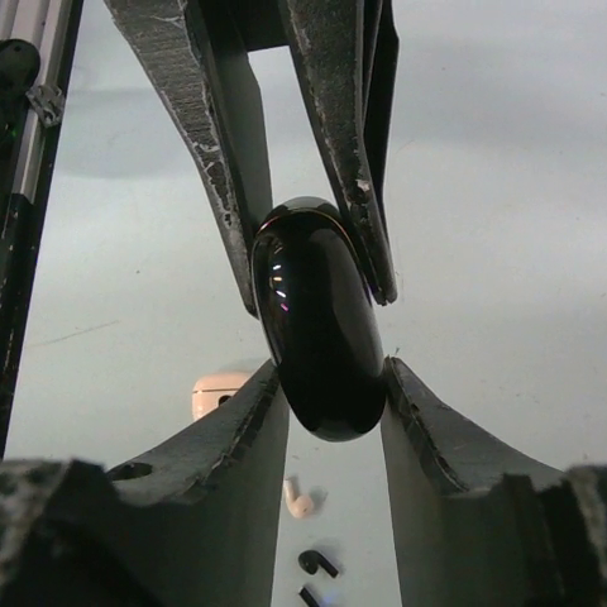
Work out how far left or right the cream earbud at <299, 502> is from the claw. In cm, please. Answer: 3 to the left
how far forward along the gripper's axis is the cream earbud at <299, 502> relative to the finger tips
In cm, please. Answer: 6
